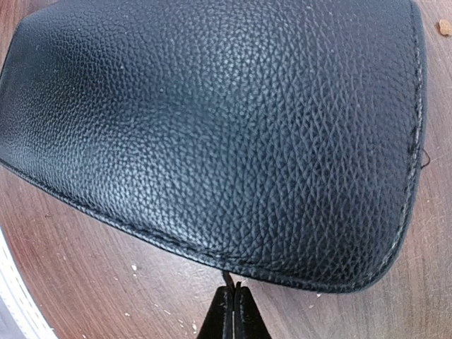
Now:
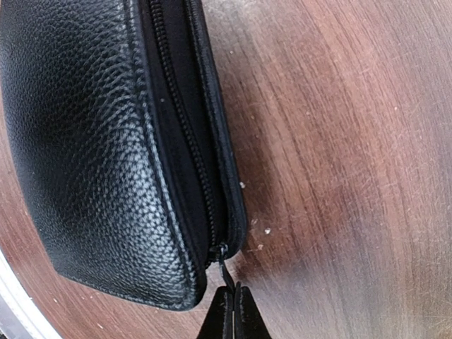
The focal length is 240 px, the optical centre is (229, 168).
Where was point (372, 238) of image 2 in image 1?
[397, 297]
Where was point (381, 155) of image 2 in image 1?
[412, 236]
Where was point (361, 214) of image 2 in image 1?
[392, 280]
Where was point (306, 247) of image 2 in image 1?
[346, 305]
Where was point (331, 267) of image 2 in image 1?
[364, 319]
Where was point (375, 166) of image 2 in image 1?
[407, 245]
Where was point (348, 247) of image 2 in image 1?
[378, 304]
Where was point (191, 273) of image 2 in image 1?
moved
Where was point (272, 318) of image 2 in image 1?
out of view
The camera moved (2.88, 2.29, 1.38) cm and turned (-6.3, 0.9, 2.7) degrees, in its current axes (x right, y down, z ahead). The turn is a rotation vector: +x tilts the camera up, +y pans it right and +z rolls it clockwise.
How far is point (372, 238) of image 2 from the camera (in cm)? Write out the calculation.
Same point in image 1: (397, 297)
Lens distortion: too large to triangulate
Depth ≈ 8.2 cm
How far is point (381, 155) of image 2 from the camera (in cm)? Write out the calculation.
Same point in image 1: (412, 236)
Lens distortion: too large to triangulate
Depth ≈ 7.5 cm
